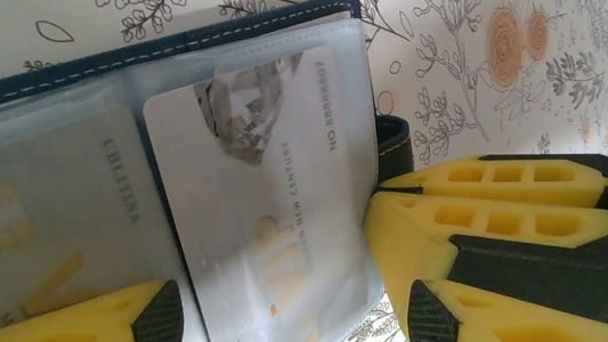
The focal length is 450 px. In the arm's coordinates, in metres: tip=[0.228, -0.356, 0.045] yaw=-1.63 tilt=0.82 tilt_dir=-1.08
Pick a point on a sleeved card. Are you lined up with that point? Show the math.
Sleeved card: pixel (261, 239)
Going straight down, the gripper lands at: (249, 279)
Error right in the image ~ 0.003 m
Error up in the image ~ 0.009 m
Image right, in the arm's axes = (cos(yaw), sin(yaw)) = (cos(-1.63), sin(-1.63)) = (-0.059, -0.998)
Image up, in the arm's axes = (-sin(yaw), cos(yaw)) = (0.998, -0.059)
Move = error right * image right + error up * image up = 0.003 * (-0.059, -0.998) + 0.009 * (0.998, -0.059) = (0.009, -0.004) m
New position = tip + move = (0.228, -0.356) + (0.009, -0.004) = (0.237, -0.360) m
Distance to move = sqrt(0.009**2 + (-0.004)**2) = 0.010 m
Lined up (within 0.02 m)? 0.010 < 0.02, so yes
